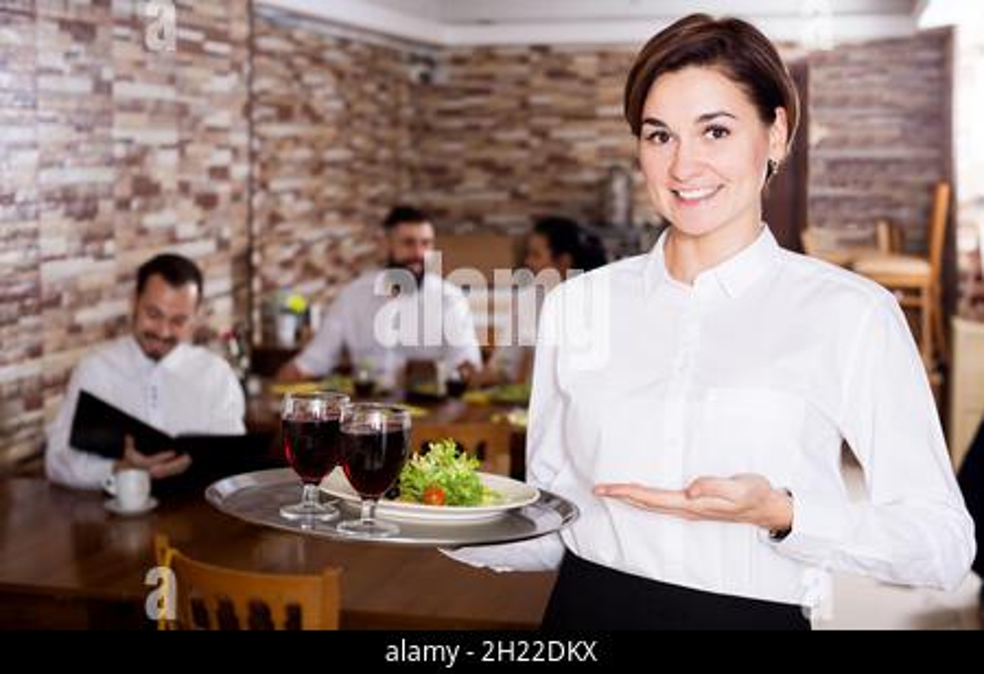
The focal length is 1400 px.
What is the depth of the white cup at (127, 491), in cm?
271.9
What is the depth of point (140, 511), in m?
2.738
